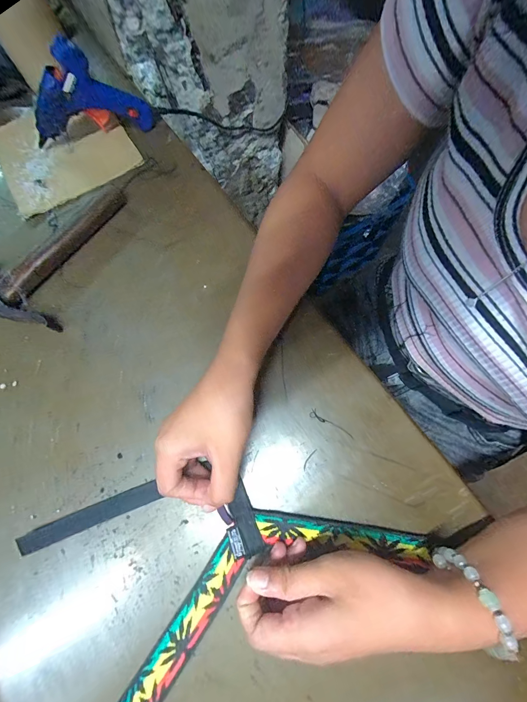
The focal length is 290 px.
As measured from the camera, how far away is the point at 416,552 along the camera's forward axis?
23.0 centimetres

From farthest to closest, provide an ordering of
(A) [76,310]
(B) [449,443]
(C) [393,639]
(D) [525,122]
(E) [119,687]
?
(B) [449,443], (A) [76,310], (E) [119,687], (C) [393,639], (D) [525,122]

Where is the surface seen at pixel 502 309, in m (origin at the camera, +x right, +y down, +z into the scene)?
(0.161, -0.028, 0.194)

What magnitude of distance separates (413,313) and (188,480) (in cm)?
27.7

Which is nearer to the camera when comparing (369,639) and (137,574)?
(369,639)

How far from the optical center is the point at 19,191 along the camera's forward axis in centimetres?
36.1

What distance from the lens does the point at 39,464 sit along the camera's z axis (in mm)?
267

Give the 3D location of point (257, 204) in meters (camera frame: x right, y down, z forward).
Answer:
(-0.012, -0.315, 0.617)

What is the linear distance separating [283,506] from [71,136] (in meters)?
0.511

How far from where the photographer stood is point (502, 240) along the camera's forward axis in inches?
6.92

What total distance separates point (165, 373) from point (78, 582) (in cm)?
18.6

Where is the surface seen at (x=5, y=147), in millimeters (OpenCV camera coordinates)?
(-345, -273, 385)

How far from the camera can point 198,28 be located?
316mm

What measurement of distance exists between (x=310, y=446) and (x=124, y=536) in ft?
0.586

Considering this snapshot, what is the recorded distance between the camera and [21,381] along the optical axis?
0.961 ft

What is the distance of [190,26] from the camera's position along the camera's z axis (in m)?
0.307

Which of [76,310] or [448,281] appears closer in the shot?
[448,281]

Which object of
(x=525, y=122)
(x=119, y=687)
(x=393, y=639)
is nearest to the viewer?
(x=525, y=122)

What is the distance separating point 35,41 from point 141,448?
44.4cm

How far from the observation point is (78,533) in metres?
0.249

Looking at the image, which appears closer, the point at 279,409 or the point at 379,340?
the point at 279,409

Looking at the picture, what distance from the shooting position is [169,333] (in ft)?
0.984

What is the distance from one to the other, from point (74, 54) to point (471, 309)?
46.9 centimetres
